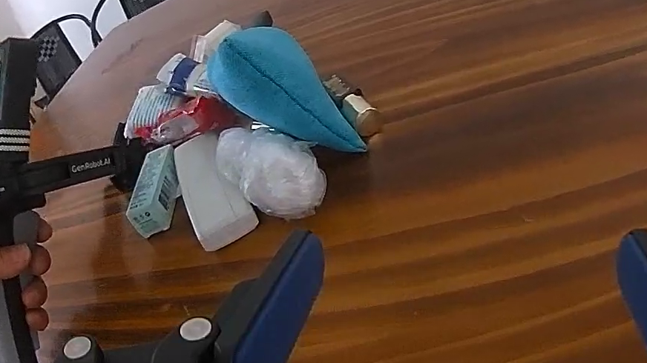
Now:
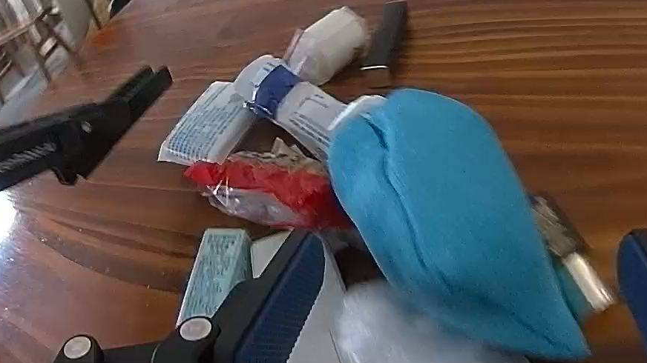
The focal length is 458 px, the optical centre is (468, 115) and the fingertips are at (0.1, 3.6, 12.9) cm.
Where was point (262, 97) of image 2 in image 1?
[175, 78]
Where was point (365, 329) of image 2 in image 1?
[226, 145]
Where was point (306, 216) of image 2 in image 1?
[202, 120]
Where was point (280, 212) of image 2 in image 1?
[189, 127]
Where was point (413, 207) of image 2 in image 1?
[247, 71]
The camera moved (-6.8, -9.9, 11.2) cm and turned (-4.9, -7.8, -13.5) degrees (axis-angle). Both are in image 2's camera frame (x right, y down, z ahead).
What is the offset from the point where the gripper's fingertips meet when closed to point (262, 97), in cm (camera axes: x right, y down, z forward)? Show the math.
In image 1: (175, 78)
Lens distortion: too large to triangulate
Estimated depth: about 24.0 cm
Right of the camera: about -11.6 cm
Down from the camera: about -1.0 cm
Offset = (right, down, depth) - fingertips = (-11.6, -1.0, 24.0) - (0.1, 3.6, 12.9) = (-11.7, -4.6, 11.1) cm
Between the fingers? no
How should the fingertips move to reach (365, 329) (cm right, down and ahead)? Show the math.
In image 1: (226, 145)
Lens distortion: too large to triangulate
Estimated depth: about 12.9 cm
Right of the camera: about -3.2 cm
Down from the camera: about 6.7 cm
Offset = (right, down, depth) - fingertips = (-3.2, 6.7, 12.9) - (0.1, 3.6, 12.9) = (-3.3, 3.1, 0.0) cm
Between the fingers? no
